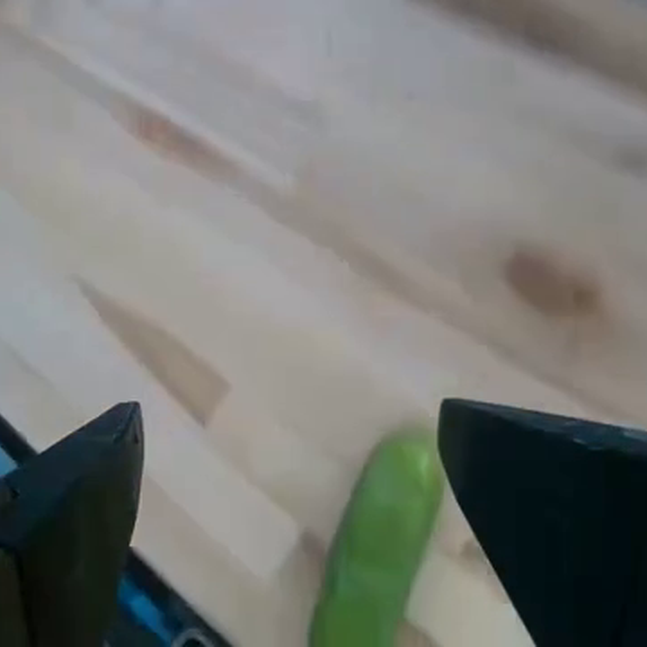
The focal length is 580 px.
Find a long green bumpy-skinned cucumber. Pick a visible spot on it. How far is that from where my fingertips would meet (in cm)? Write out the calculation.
Where the fingertips would meet: at (294, 423), depth ≈ 10.9 cm
Long green bumpy-skinned cucumber: at (394, 504), depth ≈ 22.4 cm
Forward = object depth - fingertip depth = 22.4 - 10.9 = 11.5 cm
Right of the fingertips ≈ 5.0 cm
Down from the fingertips ≈ 5.1 cm
Straight-line distance = √(forward² + right² + down²) = √(11.5² + 5.0² + 5.1²) = 13.5 cm
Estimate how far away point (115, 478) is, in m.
0.088
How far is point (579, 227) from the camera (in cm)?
20.4
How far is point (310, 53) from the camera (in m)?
0.242
